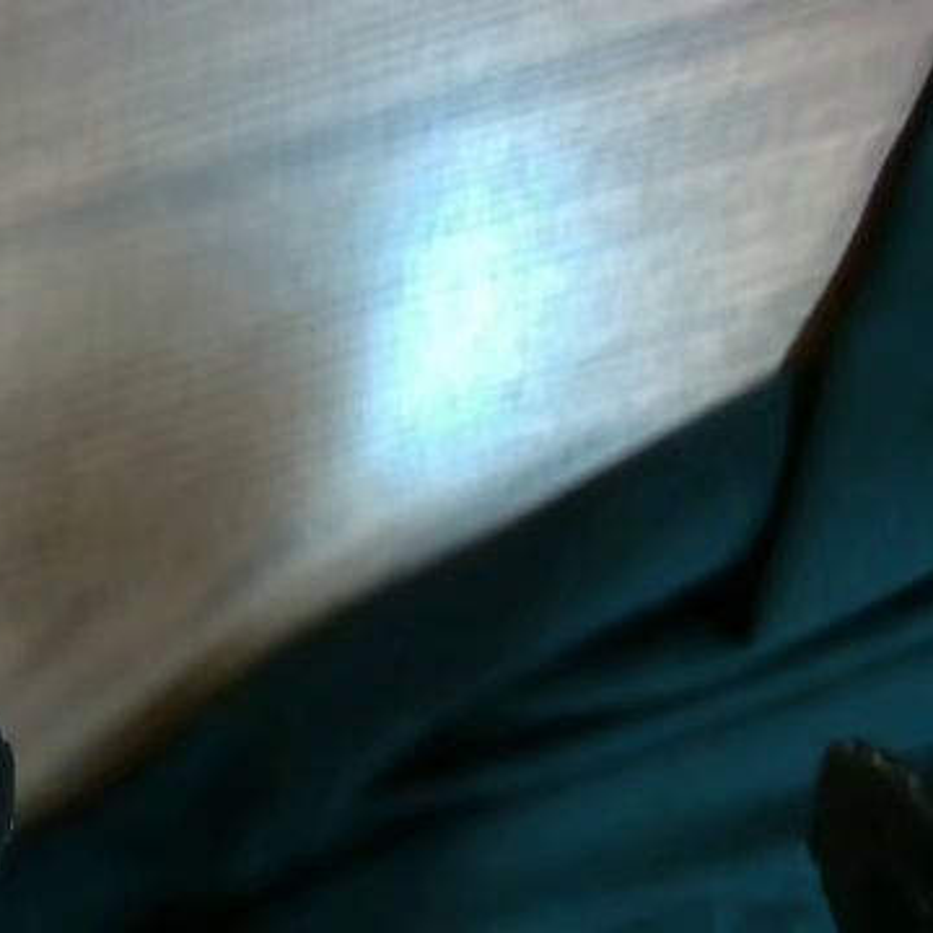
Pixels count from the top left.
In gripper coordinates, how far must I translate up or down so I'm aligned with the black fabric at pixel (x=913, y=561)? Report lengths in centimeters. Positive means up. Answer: -3
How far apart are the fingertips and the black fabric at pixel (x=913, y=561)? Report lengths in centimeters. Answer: 15
